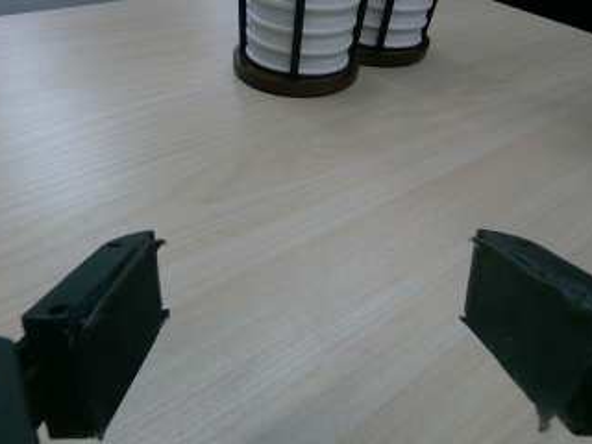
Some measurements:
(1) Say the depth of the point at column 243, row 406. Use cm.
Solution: 14.3 cm
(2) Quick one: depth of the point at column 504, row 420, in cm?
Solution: 14.9 cm
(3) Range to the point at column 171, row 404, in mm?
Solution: 141 mm
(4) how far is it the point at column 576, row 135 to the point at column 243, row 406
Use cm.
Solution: 30.7 cm
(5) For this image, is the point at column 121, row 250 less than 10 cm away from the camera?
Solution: yes
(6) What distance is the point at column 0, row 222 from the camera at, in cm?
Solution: 19.2 cm
